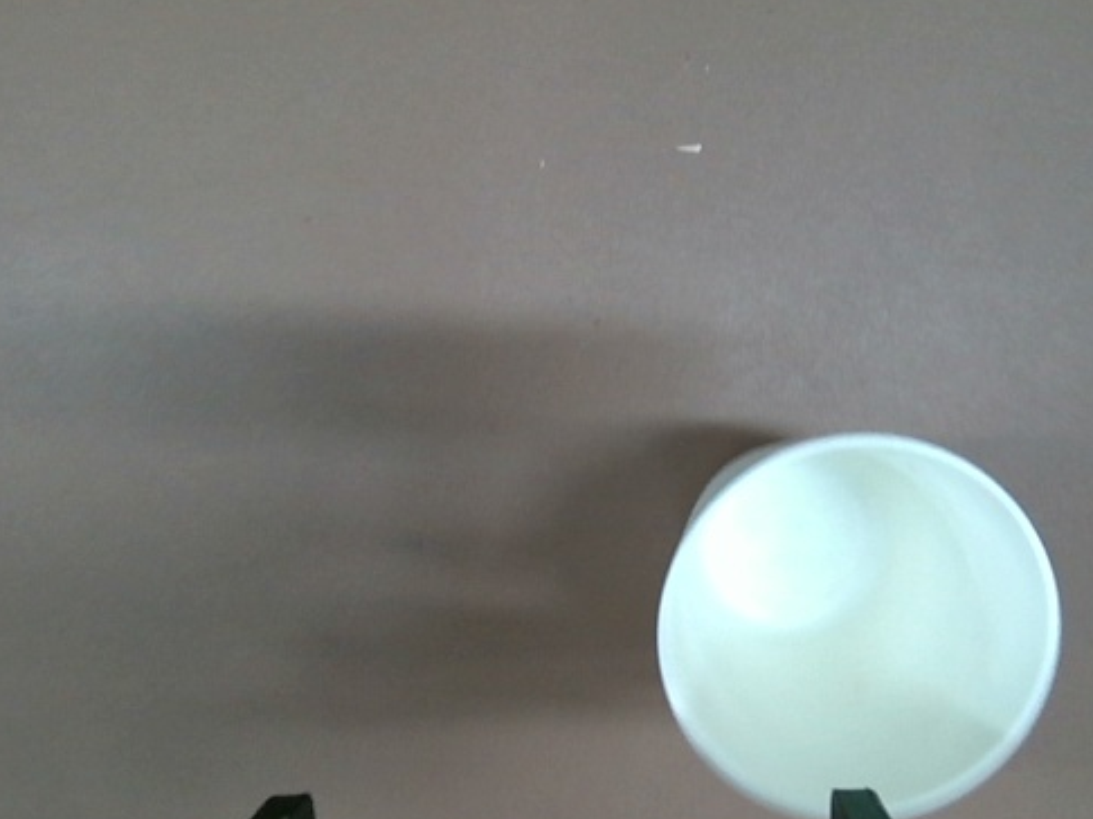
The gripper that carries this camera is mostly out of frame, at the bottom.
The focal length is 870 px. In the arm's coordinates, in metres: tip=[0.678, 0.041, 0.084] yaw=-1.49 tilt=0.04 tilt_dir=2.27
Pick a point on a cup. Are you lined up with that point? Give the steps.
Cup: pixel (857, 635)
Where the gripper would land: (599, 653)
Gap right in the picture ≈ 0.070 m
Gap up in the picture ≈ 0.008 m
Picture right, in the arm's axes = (cos(yaw), sin(yaw)) = (cos(-1.49), sin(-1.49)) = (0.081, -0.997)
Picture up, in the arm's axes = (-sin(yaw), cos(yaw)) = (0.997, 0.081)
Move = gap right * picture right + gap up * picture up = 0.070 * (0.081, -0.997) + 0.008 * (0.997, 0.081) = (0.014, -0.069) m
New position = tip + move = (0.678, 0.041) + (0.014, -0.069) = (0.692, -0.028) m
Distance to move = sqrt(0.014^2 + (-0.069)^2) = 0.070 m
Lined up (within 0.02 m)? 0.070 >= 0.02, so no
